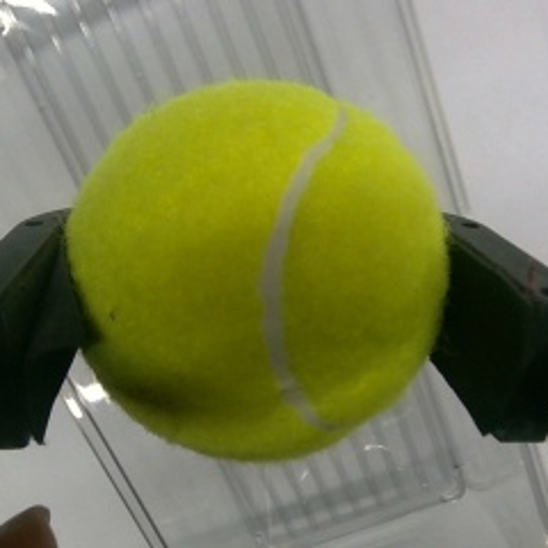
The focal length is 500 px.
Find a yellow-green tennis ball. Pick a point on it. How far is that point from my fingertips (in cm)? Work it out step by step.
Where the fingertips would meet: pixel (246, 252), depth ≈ 10.8 cm
Yellow-green tennis ball: pixel (254, 229), depth ≈ 7.6 cm
Ahead = object depth − fingertip depth = 7.6 − 10.8 = -3.2 cm
Right of the fingertips ≈ 0.0 cm
Down from the fingertips ≈ -0.2 cm
Distance = √(ahead² + right² + down²) = √((-3.2)² + 0.0² + (-0.2)²) = 3.2 cm
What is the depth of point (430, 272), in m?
0.086
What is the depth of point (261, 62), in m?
0.161
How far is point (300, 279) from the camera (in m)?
0.077
